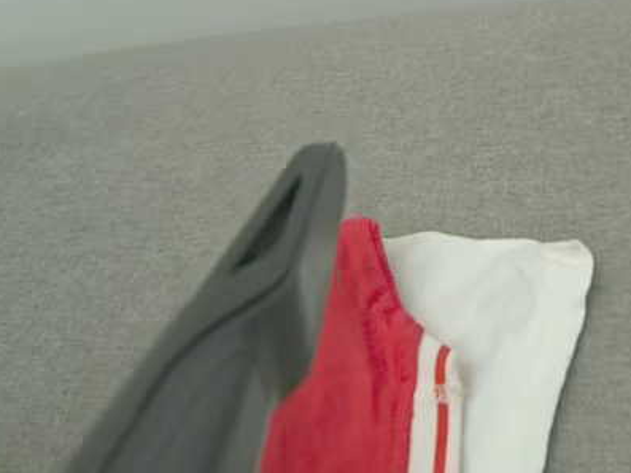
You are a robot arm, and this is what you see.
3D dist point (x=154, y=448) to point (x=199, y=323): 1.5 centimetres
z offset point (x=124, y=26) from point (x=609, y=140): 42.8 centimetres
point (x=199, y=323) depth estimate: 8.4 centimetres
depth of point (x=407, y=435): 25.1 centimetres
